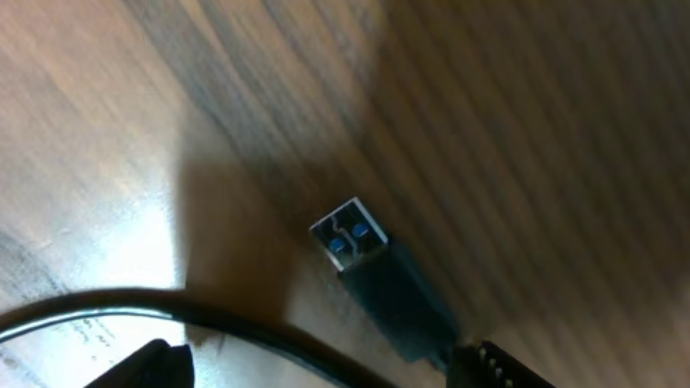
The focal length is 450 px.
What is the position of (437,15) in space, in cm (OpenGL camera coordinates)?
(1.9, 3.7, -9.5)

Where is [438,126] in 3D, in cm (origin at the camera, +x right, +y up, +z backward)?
(2.0, 1.4, -9.9)

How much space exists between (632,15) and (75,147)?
0.398 ft

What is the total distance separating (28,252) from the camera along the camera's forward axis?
0.097 meters

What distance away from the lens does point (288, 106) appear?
0.096m

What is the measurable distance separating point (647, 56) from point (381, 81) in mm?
58

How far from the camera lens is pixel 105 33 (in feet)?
0.295

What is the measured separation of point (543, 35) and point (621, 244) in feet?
0.169

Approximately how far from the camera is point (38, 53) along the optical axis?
0.293 ft

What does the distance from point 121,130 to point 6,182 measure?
1.11 inches

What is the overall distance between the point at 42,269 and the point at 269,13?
0.249 feet

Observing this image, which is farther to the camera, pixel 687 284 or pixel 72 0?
pixel 687 284

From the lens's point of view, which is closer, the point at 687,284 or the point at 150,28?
the point at 150,28

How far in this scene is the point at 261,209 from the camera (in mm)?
99

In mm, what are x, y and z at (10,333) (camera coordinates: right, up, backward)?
(-78, -33, -99)

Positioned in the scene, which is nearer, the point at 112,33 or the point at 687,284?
the point at 112,33

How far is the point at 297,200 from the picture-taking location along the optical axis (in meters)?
0.099

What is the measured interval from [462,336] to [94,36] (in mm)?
105

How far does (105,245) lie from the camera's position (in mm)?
98

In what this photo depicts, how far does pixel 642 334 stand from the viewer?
0.369ft

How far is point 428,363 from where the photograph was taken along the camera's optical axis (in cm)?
10.9
